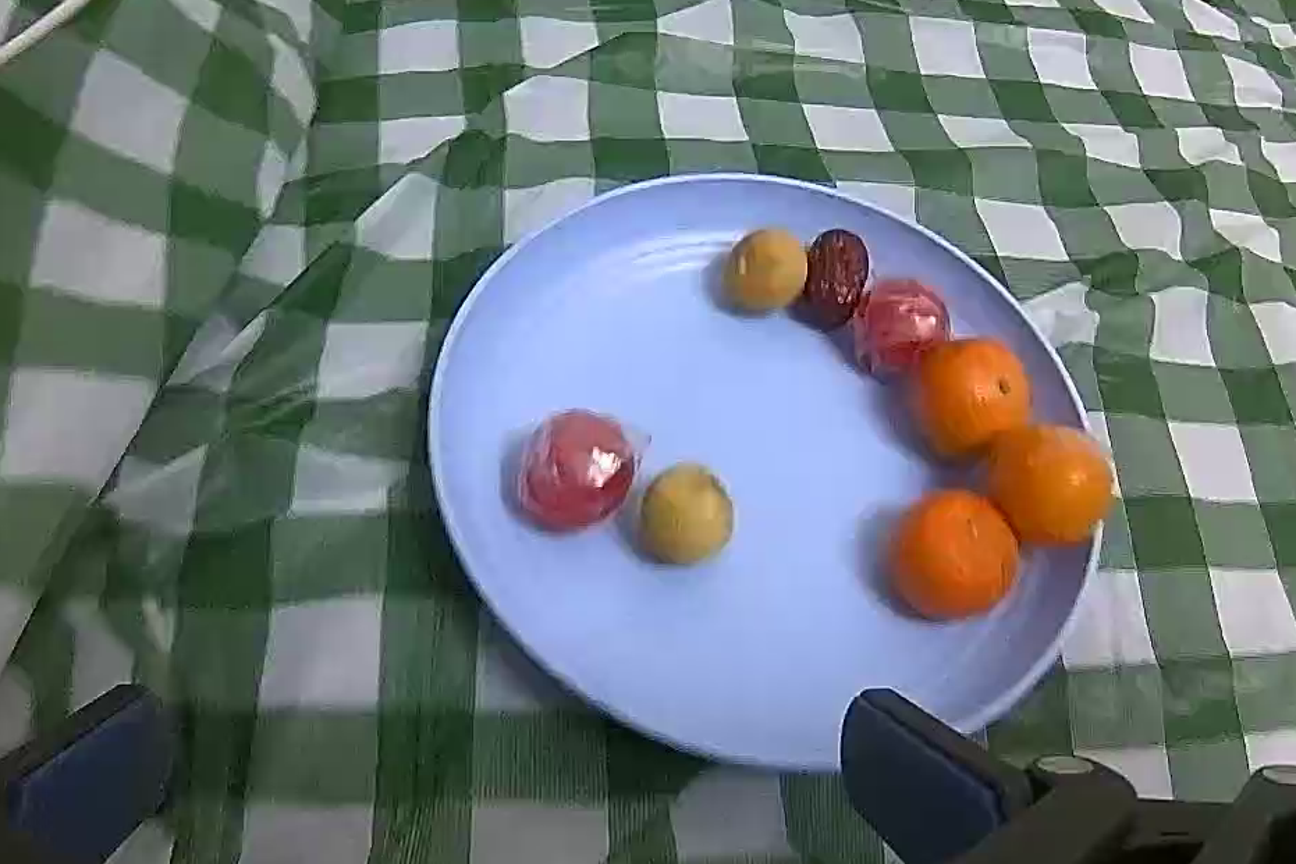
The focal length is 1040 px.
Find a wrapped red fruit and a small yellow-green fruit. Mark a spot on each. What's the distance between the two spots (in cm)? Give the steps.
Wrapped red fruit: at (902, 326), depth ≈ 30.1 cm
Small yellow-green fruit: at (763, 270), depth ≈ 32.0 cm
Difference across the image ≈ 4.4 cm
Depth difference = 32.0 − 30.1 = 1.9 cm
Total distance = √(difference across the image² + depth difference²) = √(4.4² + 1.9²) = 4.8 cm
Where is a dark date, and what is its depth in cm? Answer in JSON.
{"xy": [837, 277], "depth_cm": 31.8}
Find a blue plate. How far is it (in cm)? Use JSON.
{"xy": [767, 688], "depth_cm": 26.3}
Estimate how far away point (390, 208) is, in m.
0.349
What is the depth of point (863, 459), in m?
0.300
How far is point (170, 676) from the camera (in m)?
0.264
